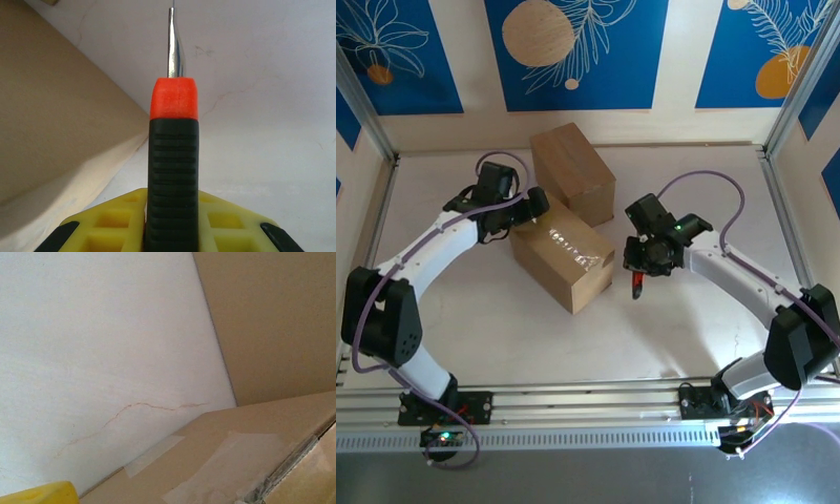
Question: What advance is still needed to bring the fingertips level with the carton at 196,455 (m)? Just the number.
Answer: 0.046

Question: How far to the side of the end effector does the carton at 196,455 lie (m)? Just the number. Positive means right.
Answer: -0.009

